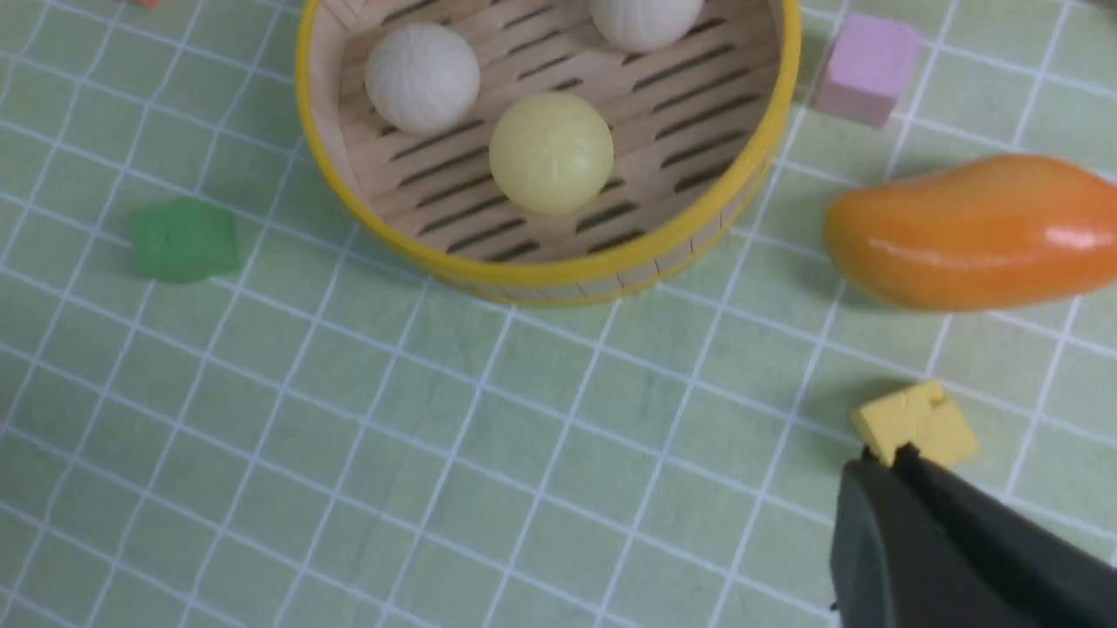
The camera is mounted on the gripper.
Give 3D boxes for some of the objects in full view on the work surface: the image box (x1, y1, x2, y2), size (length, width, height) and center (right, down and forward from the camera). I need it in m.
pink block: [815, 13, 922, 128]; [0.040, 0.035, 0.032]; [0.141, -0.109, 0.364] m
green block: [131, 198, 240, 283]; [0.041, 0.036, 0.034]; [-0.188, -0.035, 0.414] m

